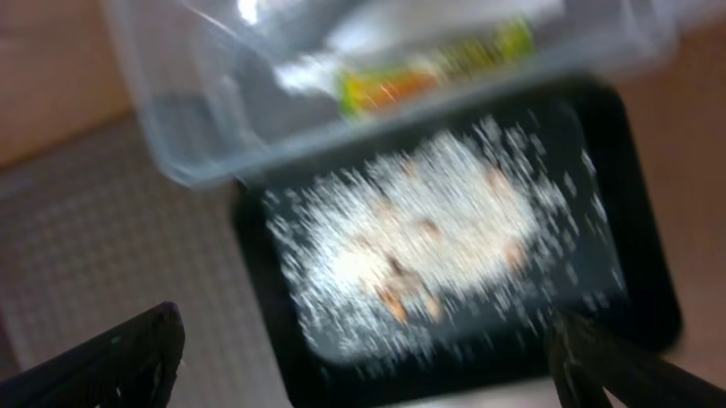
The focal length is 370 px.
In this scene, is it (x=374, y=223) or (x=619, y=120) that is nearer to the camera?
(x=619, y=120)

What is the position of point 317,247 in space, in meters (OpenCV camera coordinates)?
(-0.035, 0.037, 0.301)

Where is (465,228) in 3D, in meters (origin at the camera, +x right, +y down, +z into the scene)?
(0.080, 0.020, 0.278)

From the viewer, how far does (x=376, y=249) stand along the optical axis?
0.289 meters

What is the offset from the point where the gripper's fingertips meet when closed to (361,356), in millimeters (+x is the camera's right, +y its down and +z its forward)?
(2, 93, 209)

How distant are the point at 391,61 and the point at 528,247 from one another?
6.61 inches

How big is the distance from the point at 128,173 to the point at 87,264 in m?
0.097

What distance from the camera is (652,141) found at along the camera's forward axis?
0.840 ft

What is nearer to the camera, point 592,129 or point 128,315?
point 592,129

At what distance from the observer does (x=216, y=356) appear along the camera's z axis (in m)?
0.324

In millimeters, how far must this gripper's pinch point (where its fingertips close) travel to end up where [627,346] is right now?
58

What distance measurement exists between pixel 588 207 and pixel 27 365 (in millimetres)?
524

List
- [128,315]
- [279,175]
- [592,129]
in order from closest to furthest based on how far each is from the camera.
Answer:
1. [592,129]
2. [279,175]
3. [128,315]

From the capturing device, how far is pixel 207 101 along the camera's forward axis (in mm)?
291

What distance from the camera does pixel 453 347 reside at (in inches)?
11.41

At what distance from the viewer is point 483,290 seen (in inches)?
11.08

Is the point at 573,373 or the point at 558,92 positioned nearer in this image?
the point at 573,373

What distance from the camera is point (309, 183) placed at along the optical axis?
0.298 metres

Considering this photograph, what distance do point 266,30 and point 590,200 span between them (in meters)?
0.275

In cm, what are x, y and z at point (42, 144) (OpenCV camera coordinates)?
(-29.5, -5.4, 33.9)

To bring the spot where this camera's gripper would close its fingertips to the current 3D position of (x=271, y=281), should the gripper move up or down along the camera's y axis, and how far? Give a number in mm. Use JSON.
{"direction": "down", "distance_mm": 29}

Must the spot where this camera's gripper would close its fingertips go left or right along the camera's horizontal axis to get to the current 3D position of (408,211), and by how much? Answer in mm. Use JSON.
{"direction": "right", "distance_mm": 38}

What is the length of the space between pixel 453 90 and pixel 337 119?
0.286ft

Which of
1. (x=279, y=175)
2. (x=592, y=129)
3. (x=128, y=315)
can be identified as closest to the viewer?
(x=592, y=129)

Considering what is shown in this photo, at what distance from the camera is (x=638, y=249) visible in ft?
0.802

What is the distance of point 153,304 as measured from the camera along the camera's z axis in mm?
330

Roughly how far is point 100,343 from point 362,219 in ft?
0.746
